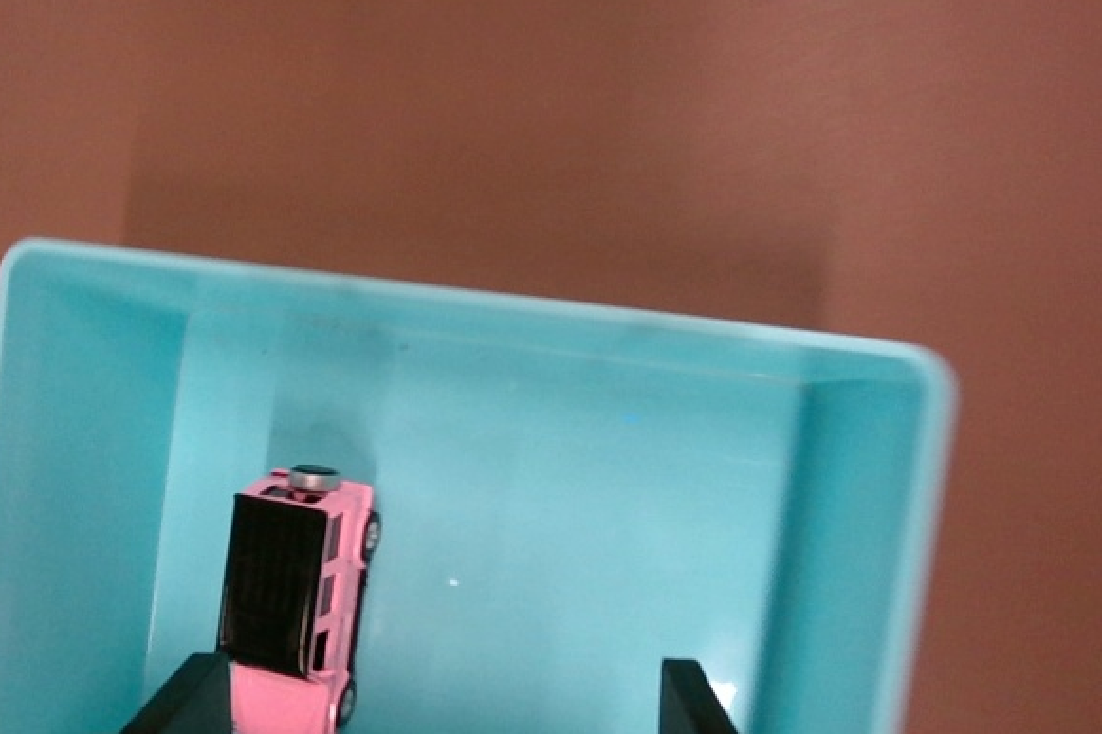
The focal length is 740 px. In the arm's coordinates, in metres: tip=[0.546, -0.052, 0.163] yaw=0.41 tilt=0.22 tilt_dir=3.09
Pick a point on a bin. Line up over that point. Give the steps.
Bin: pixel (875, 499)
Going straight down, the gripper lands at: (544, 534)
Offset right in the image ≈ 0.117 m
Offset up in the image ≈ 0.026 m
Image right, in the arm's axes = (cos(yaw), sin(yaw)) = (cos(0.41), sin(0.41)) = (0.917, 0.399)
Image up, in the arm's axes = (-sin(yaw), cos(yaw)) = (-0.399, 0.917)
Move = offset right · image right + offset up · image up = 0.117 · (0.917, 0.399) + 0.026 · (-0.399, 0.917) = (0.097, 0.071) m
Target = tip + move = (0.546, -0.052) + (0.097, 0.071) = (0.643, 0.019) m
Distance to move = √(0.097² + 0.071²) = 0.120 m
Lined up already (within 0.02 m)? 0.120 ≥ 0.02, so no
